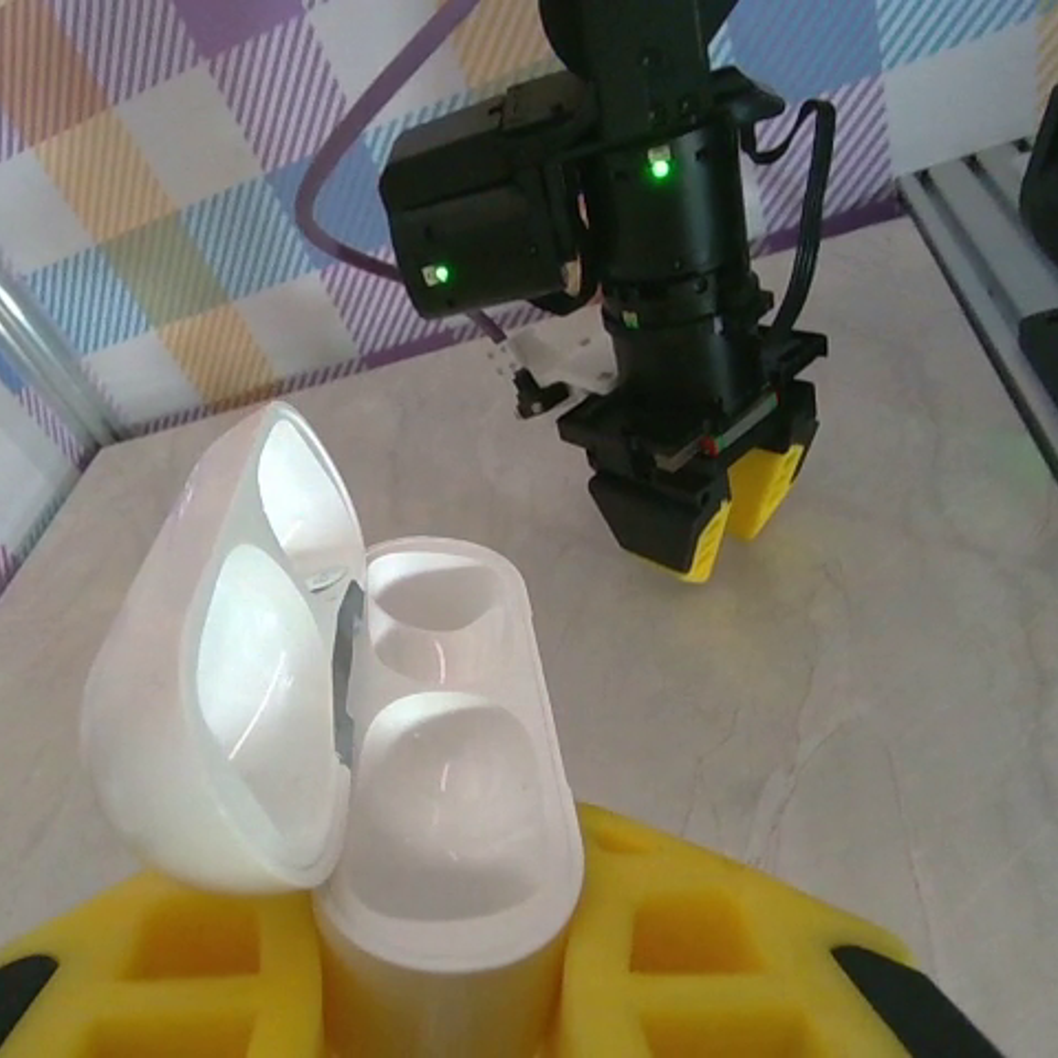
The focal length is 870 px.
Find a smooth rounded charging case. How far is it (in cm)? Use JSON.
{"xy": [320, 715], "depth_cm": 7.5}
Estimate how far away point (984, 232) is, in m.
0.522
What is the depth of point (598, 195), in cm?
30.4
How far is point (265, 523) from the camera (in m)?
0.086
